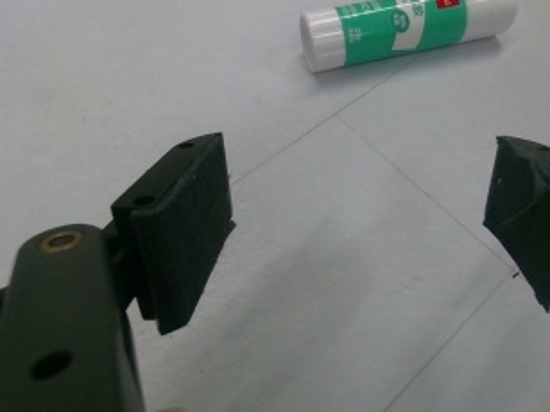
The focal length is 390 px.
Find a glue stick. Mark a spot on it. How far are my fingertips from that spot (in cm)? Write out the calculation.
Where the fingertips would meet: pixel (350, 180), depth: about 10.8 cm
Glue stick: pixel (355, 33), depth: about 16.3 cm
Forward = object depth - fingertip depth = 16.3 - 10.8 = 5.5 cm
Right of the fingertips: about 0.5 cm
Down from the fingertips: about -6.4 cm
Straight-line distance = sqrt(forward^2 + right^2 + down^2) = sqrt(5.5^2 + 0.5^2 + (-6.4)^2) = 8.5 cm
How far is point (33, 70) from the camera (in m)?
0.176
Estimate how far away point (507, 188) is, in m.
0.098
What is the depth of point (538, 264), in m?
0.088
